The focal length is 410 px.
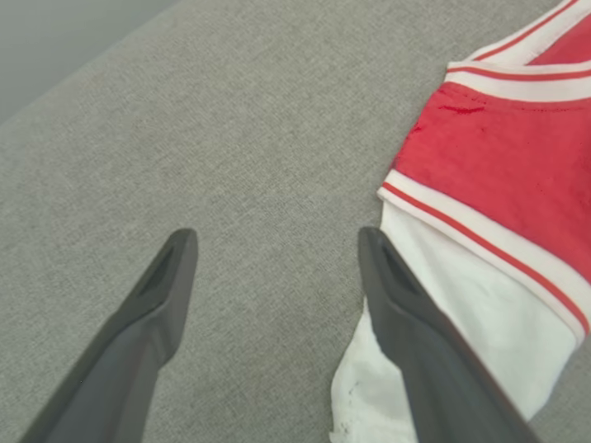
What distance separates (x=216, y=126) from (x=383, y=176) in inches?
4.03

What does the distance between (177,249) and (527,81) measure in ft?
0.680

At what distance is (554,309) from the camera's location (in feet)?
0.559

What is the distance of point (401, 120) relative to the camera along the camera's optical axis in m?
0.230

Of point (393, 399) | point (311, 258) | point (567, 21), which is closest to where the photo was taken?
point (393, 399)

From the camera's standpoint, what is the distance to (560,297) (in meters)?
0.171

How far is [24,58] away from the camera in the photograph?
43.8cm

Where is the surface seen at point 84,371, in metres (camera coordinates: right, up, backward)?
(-0.034, -0.025, -0.063)

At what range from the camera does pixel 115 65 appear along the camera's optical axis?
11.00 inches

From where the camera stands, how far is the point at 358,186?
0.717 feet

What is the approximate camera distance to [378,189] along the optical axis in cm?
21.4

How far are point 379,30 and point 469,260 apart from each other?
0.153 metres

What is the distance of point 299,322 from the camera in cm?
19.8

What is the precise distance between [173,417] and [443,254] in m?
0.150

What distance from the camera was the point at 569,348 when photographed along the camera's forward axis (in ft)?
0.548

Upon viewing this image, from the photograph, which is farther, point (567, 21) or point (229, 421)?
point (567, 21)

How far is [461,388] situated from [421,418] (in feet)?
0.035

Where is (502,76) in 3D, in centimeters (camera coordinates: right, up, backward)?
(10.9, 7.7, -21.9)

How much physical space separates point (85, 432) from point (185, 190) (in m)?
0.181

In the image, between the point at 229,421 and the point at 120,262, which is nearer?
the point at 229,421

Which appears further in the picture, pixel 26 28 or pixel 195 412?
pixel 26 28

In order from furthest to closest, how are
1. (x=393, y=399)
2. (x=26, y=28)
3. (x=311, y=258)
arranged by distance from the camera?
1. (x=26, y=28)
2. (x=311, y=258)
3. (x=393, y=399)

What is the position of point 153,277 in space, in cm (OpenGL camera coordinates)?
(-3.1, -1.2, -8.7)
